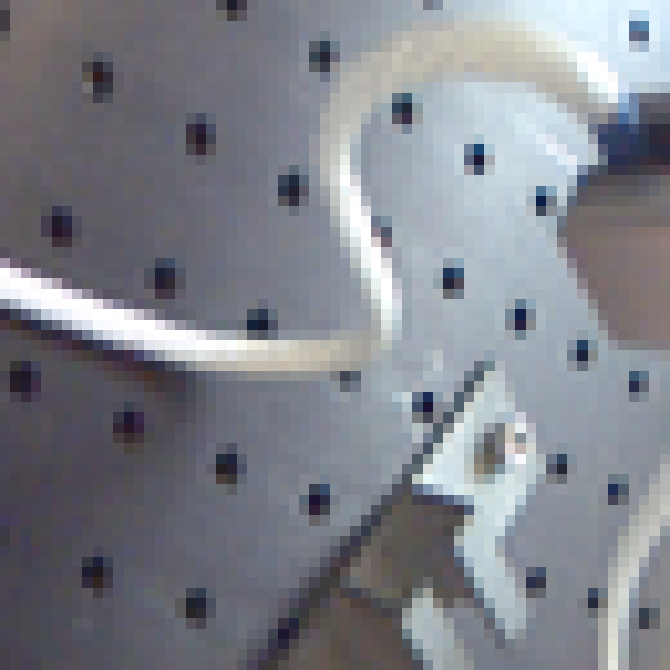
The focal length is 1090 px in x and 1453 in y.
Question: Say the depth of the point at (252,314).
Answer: 25 centimeters

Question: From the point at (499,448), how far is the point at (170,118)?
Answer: 10 centimeters

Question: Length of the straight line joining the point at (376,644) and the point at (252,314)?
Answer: 6 centimeters

